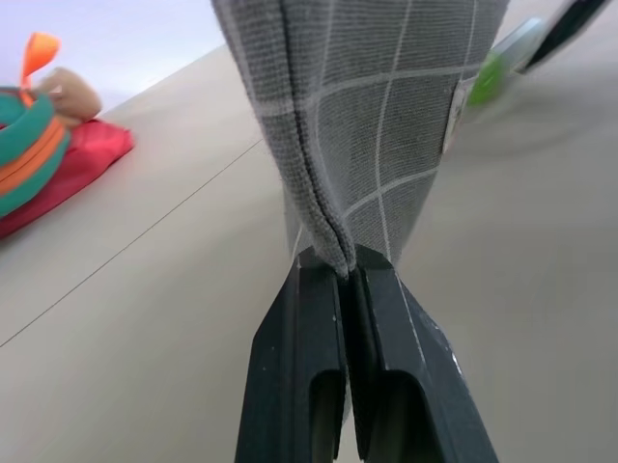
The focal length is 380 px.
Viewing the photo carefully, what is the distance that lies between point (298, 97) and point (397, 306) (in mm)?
38

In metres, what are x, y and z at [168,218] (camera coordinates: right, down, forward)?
(-0.112, -0.012, 0.317)

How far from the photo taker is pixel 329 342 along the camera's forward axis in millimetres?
61

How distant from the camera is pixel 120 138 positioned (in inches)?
17.48

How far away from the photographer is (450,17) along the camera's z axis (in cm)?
11.1

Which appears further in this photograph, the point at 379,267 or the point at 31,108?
the point at 31,108

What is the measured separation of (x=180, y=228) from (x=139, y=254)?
3.6 centimetres

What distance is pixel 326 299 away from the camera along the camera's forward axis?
0.066 metres

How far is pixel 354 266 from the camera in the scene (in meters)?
0.074

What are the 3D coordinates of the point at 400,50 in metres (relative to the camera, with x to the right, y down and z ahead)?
(0.025, -0.047, 0.097)

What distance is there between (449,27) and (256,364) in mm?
109

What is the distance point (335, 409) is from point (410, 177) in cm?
9.0

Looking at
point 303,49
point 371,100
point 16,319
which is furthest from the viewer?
point 16,319

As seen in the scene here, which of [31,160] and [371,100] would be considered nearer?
[371,100]

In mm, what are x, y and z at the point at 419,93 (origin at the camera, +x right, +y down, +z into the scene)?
(35, -42, 115)

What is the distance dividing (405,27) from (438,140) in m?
0.051

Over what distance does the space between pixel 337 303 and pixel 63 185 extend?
401 mm

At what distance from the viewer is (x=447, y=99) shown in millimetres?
130

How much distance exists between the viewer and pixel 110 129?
1.465 feet

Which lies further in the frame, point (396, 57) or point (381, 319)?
point (396, 57)

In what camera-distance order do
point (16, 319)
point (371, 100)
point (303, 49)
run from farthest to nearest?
point (16, 319), point (371, 100), point (303, 49)

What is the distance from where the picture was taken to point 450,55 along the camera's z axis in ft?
0.389

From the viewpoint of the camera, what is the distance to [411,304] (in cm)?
6.7
